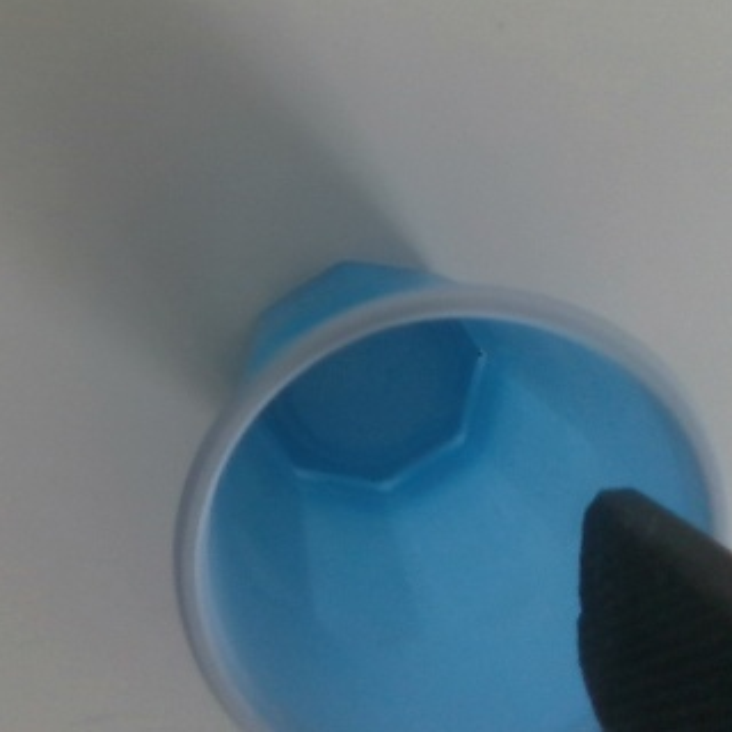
1. Does the hand's line of travel pass the cup at a distance of 30 mm or less?
a) No
b) Yes
a
2. Depth reading at the cup?
a) 880 mm
b) 214 mm
c) 434 mm
b
